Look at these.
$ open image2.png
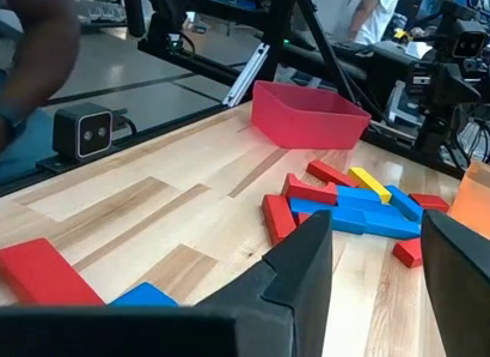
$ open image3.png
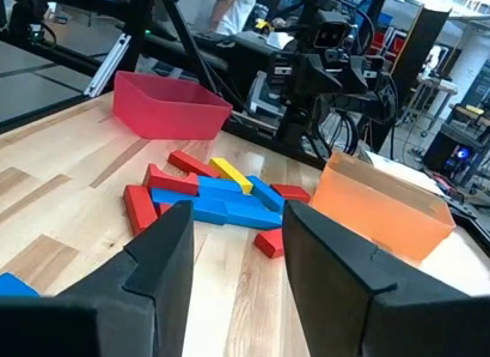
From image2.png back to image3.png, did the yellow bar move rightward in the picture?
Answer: no
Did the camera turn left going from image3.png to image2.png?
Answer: yes
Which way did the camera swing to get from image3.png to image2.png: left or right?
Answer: left
